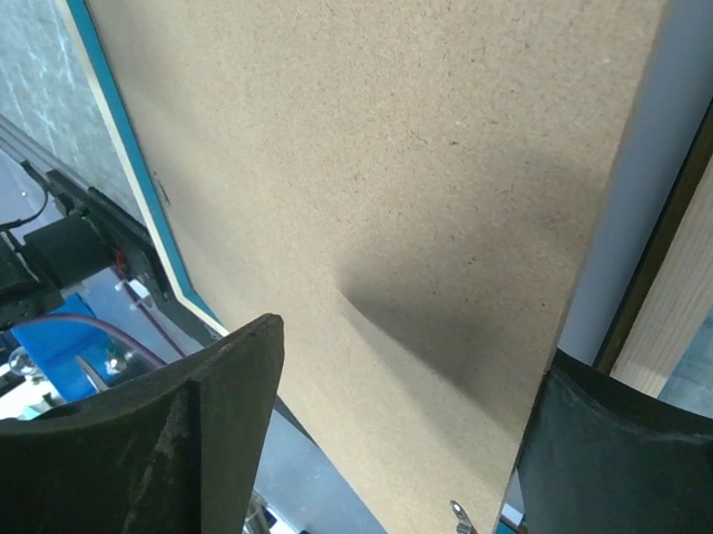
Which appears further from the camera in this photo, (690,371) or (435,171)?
(690,371)

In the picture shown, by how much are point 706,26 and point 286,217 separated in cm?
13.6

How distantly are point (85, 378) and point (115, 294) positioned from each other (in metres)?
0.321

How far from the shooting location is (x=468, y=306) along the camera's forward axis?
11.3 centimetres

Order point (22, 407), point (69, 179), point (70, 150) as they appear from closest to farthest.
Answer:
1. point (70, 150)
2. point (69, 179)
3. point (22, 407)

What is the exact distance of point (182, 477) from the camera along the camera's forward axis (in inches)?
3.43

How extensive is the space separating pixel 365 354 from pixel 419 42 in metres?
0.114

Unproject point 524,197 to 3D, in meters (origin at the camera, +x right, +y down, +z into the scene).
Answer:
(0.030, -0.013, 0.084)

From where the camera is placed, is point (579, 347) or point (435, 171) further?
point (579, 347)

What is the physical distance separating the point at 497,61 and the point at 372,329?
104 millimetres

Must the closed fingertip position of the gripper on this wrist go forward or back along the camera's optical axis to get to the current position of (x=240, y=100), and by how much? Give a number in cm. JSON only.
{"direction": "forward", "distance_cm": 2.2}

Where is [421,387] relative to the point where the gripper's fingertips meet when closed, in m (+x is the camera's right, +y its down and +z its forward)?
(0.010, 0.020, 0.001)

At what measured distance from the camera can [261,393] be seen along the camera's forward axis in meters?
0.130

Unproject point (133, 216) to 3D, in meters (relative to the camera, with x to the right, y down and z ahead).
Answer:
(-0.203, -0.047, 0.465)

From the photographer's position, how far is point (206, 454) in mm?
97

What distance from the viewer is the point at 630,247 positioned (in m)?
0.132

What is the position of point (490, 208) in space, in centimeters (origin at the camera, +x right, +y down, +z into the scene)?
(2.7, -1.2, 9.3)

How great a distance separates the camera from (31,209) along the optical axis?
2.488 feet

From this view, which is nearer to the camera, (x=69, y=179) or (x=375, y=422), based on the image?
(x=375, y=422)

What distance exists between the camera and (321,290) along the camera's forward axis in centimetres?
18.5

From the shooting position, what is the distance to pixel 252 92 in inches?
6.27

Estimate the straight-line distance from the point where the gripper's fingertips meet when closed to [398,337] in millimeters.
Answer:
5

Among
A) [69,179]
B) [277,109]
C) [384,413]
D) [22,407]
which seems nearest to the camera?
[277,109]

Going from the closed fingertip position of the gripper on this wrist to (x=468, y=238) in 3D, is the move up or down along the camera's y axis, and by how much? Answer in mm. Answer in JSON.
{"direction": "up", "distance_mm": 24}

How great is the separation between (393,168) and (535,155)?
0.041 meters

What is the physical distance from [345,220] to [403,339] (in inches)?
1.58

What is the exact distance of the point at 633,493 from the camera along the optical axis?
2.26 inches
